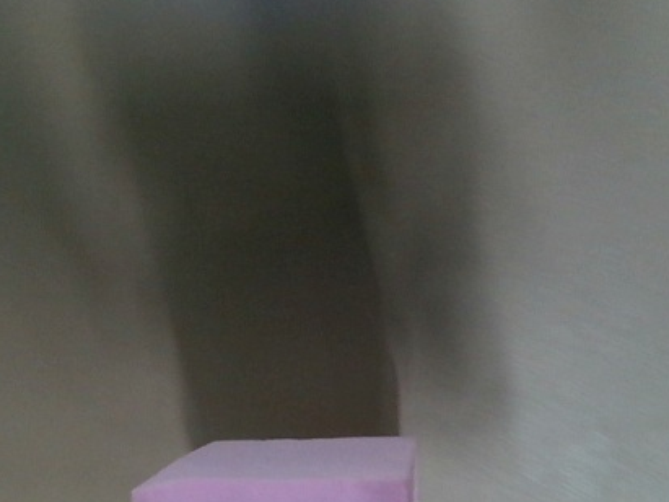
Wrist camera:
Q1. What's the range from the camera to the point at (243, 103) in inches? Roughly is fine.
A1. Approx. 9 inches

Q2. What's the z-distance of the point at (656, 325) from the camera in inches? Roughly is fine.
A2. Approx. 8 inches

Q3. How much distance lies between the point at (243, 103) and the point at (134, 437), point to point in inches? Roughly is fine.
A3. Approx. 5 inches

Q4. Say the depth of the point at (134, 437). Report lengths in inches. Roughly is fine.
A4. Approx. 9 inches

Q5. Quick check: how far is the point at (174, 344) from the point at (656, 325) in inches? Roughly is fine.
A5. Approx. 6 inches

